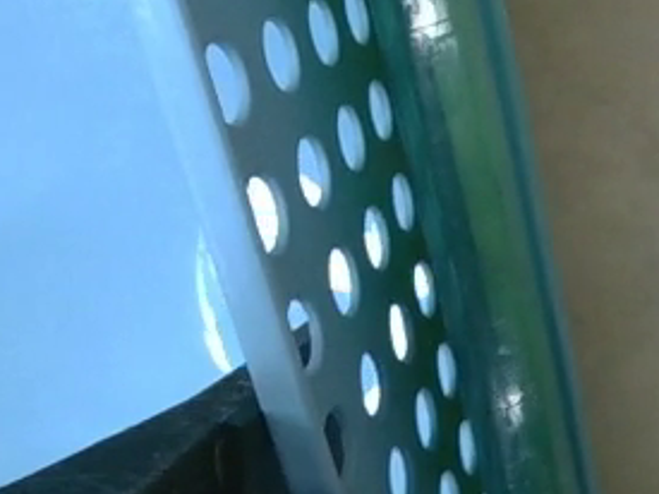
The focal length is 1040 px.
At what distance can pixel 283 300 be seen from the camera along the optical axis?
0.113 metres

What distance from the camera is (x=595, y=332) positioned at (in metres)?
0.221

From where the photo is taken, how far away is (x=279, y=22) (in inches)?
4.74

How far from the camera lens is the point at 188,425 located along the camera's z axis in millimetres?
108

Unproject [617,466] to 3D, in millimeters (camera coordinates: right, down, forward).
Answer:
(64, 50, 228)

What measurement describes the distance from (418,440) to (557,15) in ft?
0.328

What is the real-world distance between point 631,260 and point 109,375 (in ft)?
0.370

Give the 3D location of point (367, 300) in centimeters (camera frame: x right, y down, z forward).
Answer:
(0.5, 0.7, 13.2)

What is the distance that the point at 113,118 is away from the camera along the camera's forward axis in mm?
216

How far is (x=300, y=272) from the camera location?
0.117 metres

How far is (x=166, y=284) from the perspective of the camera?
0.741 feet

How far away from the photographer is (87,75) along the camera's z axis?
0.215m

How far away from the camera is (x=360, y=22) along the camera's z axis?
0.462ft

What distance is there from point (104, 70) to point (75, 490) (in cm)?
13.3

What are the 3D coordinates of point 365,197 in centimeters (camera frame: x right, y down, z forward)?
(0.5, -0.6, 13.6)
